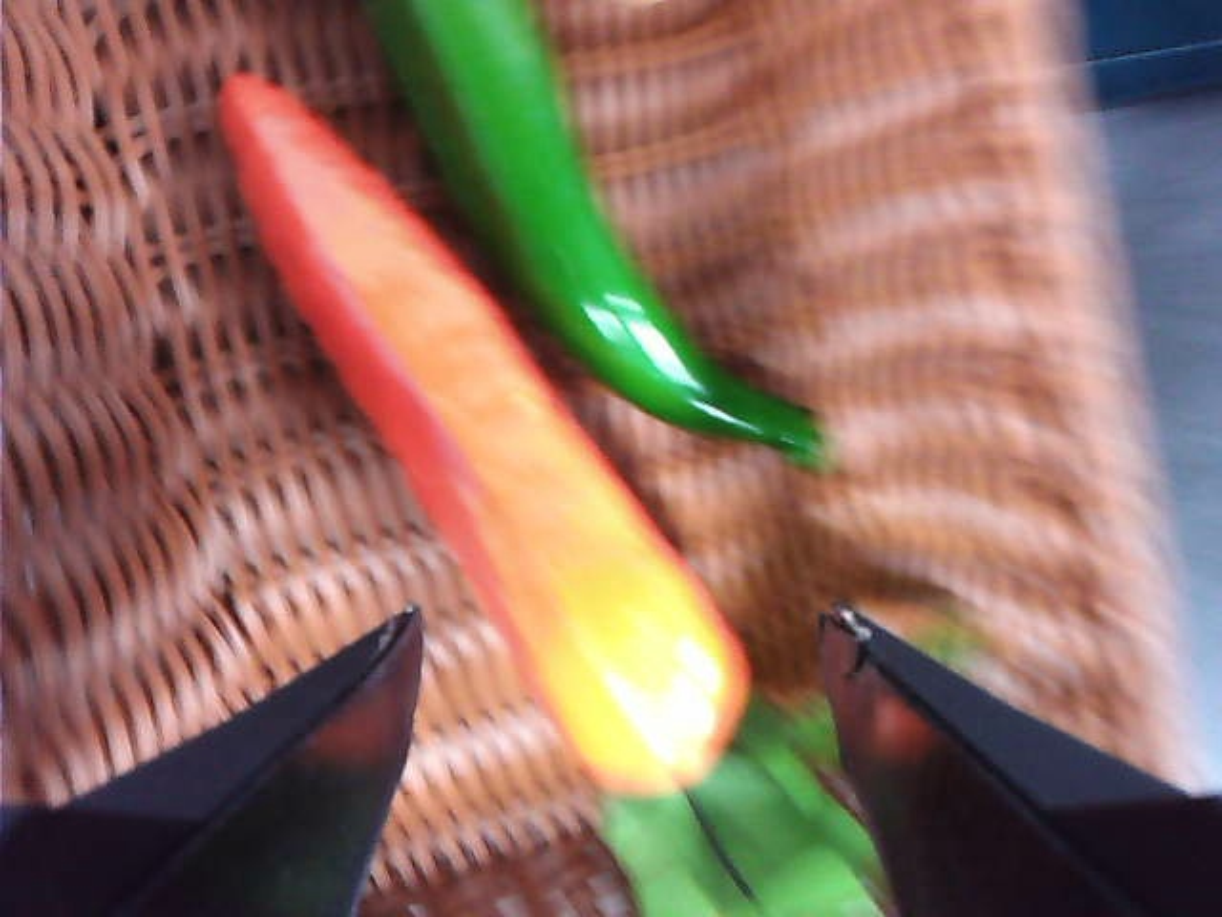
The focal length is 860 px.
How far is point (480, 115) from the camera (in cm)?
15.6
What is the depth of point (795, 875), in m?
0.08
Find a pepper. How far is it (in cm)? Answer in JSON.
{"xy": [621, 640], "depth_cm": 15.1}
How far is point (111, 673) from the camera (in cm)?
14.2
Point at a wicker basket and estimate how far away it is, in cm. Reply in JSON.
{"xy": [846, 180], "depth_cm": 18.5}
